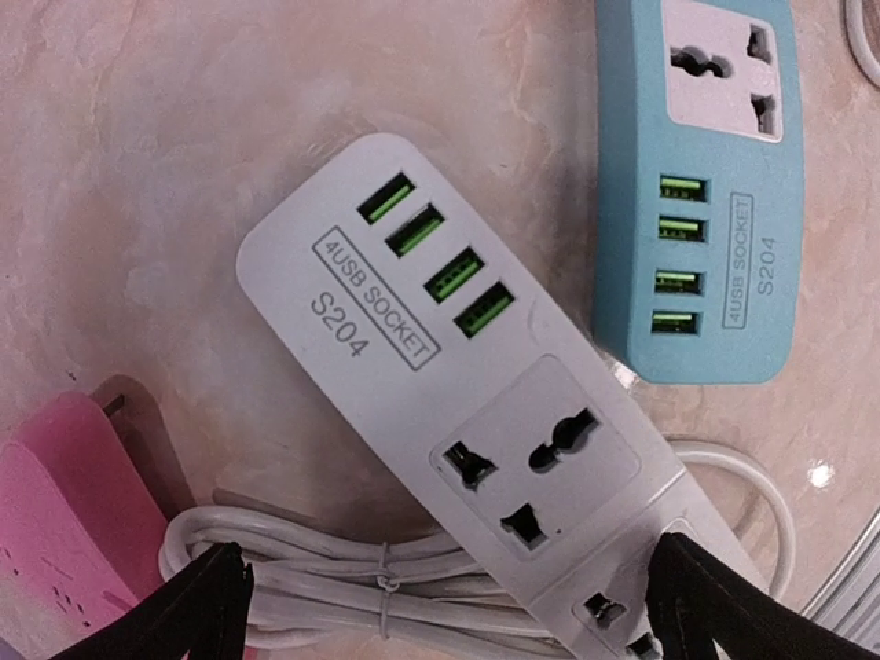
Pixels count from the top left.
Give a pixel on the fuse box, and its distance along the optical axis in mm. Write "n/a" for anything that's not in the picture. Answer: n/a
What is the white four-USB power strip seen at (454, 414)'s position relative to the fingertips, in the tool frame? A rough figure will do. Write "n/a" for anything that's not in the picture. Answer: 1 millimetre right, 29 millimetres up and 18 millimetres forward.
